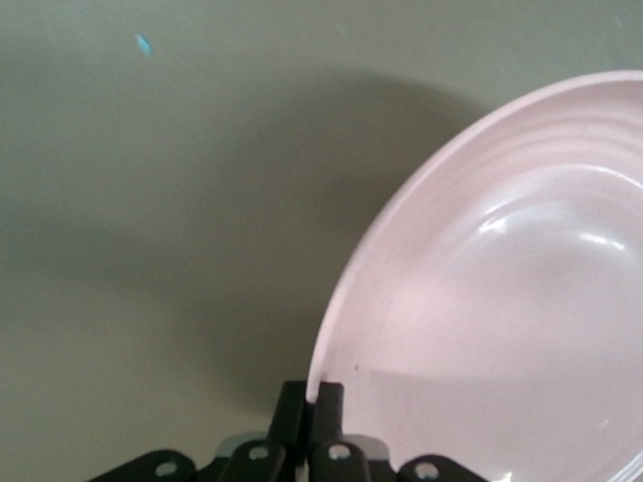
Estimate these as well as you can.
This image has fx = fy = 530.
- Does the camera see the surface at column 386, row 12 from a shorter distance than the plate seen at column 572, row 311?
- no
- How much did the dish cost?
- The photo doesn't show what the dish cost.
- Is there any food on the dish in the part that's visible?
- No, it looks empty.
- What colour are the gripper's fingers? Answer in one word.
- Black
